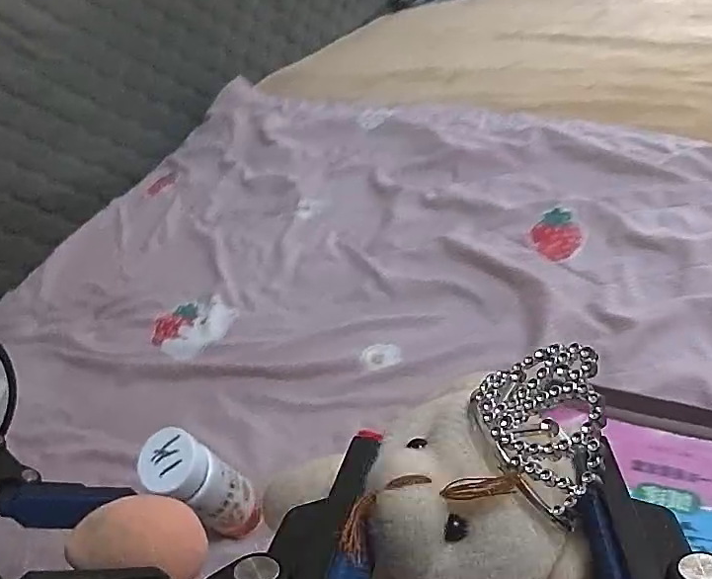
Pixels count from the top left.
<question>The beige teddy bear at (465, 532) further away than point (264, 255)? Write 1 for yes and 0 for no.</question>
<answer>0</answer>
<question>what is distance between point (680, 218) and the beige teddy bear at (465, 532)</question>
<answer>24 in</answer>
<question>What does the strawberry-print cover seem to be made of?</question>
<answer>It seems to be made of soft, thin fabric.</answer>
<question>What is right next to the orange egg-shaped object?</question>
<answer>A white bottle with a marked lid</answer>
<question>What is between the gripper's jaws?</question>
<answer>A beige plush toy's head with a silver beaded tiara is between the jaws.</answer>
